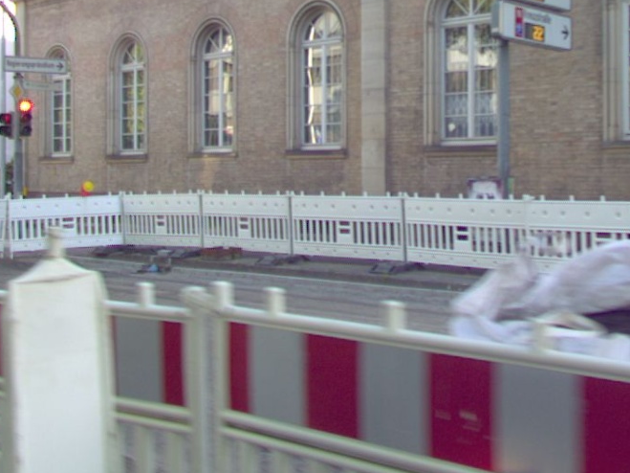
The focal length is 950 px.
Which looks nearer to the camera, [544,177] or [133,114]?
[544,177]

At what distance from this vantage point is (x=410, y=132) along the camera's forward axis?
53.1 ft

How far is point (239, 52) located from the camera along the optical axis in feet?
63.7

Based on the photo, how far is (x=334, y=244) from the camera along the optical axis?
48.4 ft

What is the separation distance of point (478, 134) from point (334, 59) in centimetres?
317

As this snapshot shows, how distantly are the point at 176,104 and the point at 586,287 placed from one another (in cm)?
1166

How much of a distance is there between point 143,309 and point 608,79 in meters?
7.39

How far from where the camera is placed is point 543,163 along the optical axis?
14.5m

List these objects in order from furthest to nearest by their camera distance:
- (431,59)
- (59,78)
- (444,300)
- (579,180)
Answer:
(59,78) → (431,59) → (579,180) → (444,300)

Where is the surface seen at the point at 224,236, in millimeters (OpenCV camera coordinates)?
(-1542, -22, 16347)

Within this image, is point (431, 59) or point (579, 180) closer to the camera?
point (579, 180)

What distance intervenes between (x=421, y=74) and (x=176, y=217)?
5010mm

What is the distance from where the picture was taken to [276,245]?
51.1 feet

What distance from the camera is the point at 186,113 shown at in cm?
2075

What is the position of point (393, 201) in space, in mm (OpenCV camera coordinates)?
(1155, -502, 13998)

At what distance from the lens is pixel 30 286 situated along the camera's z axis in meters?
13.6

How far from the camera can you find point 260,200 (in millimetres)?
15691

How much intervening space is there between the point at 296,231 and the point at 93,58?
10.1 m

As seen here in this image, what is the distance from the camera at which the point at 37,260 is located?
57.5 ft

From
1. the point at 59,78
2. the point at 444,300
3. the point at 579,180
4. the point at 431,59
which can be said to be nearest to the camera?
the point at 444,300

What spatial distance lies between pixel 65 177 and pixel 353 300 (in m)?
13.6

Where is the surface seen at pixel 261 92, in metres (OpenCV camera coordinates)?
(-1.05, -2.81, 18.97)
